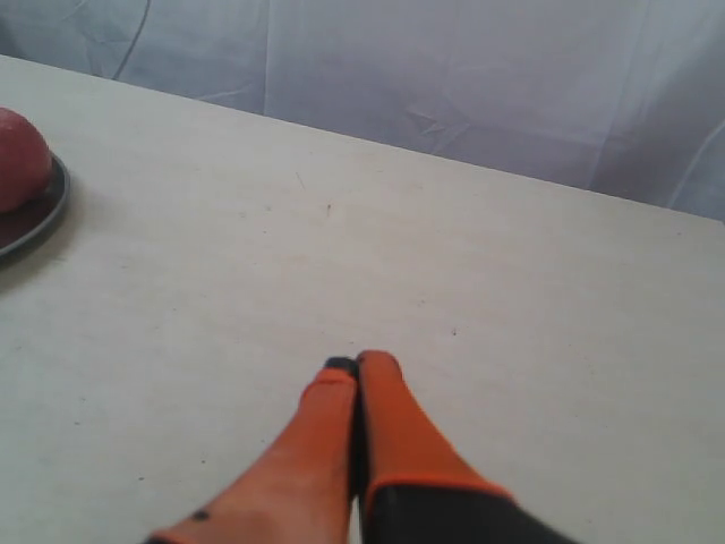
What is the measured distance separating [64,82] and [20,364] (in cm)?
46.8

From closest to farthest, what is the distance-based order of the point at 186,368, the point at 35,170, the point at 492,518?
the point at 492,518
the point at 186,368
the point at 35,170

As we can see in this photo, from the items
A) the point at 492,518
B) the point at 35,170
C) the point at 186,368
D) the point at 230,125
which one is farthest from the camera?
the point at 230,125

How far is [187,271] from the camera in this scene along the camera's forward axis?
16.40 inches

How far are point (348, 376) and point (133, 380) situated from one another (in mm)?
263

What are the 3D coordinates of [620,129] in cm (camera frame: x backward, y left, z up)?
(-69.9, -32.2, 14.9)

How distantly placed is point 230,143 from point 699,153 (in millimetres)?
565

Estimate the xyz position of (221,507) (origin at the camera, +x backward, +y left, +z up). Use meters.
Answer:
(-0.065, 0.016, -0.030)

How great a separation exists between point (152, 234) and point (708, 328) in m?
0.466

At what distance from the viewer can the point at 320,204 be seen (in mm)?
533

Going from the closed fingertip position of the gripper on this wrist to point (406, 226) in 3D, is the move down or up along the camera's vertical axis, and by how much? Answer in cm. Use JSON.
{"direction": "up", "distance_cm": 5.4}

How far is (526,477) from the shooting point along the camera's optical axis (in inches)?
12.54

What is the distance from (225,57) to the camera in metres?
0.781

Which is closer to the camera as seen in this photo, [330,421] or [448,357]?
[330,421]

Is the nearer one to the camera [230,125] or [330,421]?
[330,421]

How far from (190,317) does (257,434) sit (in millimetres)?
104

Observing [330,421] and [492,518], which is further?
[330,421]

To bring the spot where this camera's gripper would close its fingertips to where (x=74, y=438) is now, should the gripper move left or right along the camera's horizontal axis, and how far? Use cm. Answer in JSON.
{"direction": "left", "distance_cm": 14.7}

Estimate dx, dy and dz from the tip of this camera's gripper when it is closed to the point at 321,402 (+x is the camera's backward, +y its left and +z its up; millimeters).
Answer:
(26, 6, 6)

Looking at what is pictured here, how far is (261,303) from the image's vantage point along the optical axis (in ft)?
1.314

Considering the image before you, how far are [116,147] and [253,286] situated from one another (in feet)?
0.829

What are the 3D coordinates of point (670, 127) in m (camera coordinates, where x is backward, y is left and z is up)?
(-0.683, -0.375, 0.148)

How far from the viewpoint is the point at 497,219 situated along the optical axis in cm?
56.9

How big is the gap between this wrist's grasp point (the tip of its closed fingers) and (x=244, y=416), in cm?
21.8

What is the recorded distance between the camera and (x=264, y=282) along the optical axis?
0.420 meters

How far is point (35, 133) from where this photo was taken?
17.12 inches

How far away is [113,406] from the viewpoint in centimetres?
31.0
